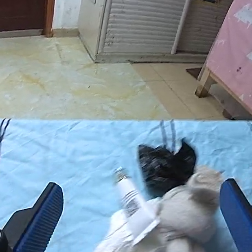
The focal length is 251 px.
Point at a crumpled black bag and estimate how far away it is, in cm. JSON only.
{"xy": [167, 169], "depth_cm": 24.0}
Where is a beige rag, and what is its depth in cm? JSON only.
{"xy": [191, 218], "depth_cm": 18.7}
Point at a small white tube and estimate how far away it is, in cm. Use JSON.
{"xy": [132, 198], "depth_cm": 21.3}
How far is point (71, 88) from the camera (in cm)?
170.1
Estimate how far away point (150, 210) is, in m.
0.194
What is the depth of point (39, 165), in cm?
25.2
